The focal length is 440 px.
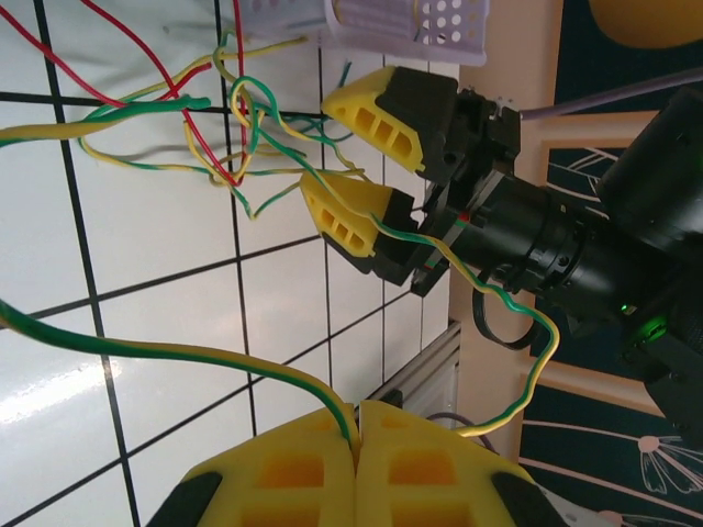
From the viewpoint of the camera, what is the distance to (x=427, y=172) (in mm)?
206

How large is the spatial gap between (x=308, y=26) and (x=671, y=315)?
0.791ft

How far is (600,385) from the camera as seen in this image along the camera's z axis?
2.013 ft

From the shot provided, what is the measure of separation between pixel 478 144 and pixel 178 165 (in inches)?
6.78

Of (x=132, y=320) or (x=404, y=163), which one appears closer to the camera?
(x=404, y=163)

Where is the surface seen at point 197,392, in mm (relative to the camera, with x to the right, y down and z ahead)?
(-104, 86, 295)

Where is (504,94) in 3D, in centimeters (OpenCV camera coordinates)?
(21.6, -23.7, 59.9)

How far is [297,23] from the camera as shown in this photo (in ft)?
0.810

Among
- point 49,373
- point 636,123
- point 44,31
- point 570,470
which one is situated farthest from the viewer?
point 570,470

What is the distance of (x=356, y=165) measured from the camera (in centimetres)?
41.2

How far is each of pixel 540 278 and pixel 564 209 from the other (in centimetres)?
3.9

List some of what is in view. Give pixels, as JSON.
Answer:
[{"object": "green-yellow strand", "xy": [166, 354]}]

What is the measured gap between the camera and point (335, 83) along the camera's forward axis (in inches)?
14.52

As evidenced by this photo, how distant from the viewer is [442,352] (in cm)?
66.1

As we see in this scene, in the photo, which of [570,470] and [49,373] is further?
[570,470]

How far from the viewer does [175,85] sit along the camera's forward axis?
250 millimetres

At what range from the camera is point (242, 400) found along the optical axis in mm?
330

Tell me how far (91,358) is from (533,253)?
0.243 metres
